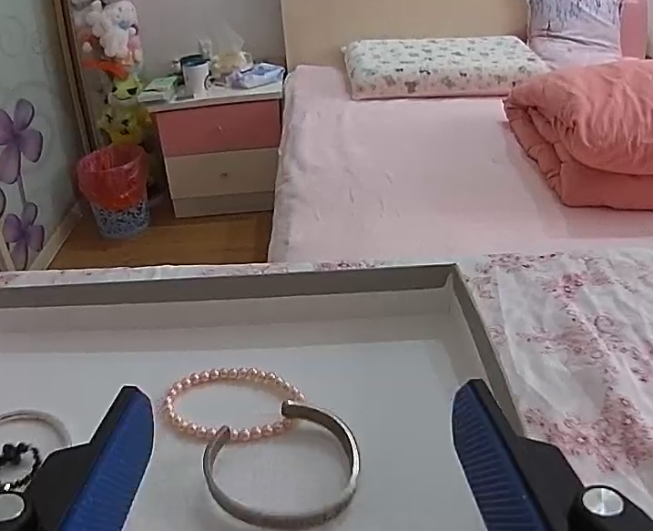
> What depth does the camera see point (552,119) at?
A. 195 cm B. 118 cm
B
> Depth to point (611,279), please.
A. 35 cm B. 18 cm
A
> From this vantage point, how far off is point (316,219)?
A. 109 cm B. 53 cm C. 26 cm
A
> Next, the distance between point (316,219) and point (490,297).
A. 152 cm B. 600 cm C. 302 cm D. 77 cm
D
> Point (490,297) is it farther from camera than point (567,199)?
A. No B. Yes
A
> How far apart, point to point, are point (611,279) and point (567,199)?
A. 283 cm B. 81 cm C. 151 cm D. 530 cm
B
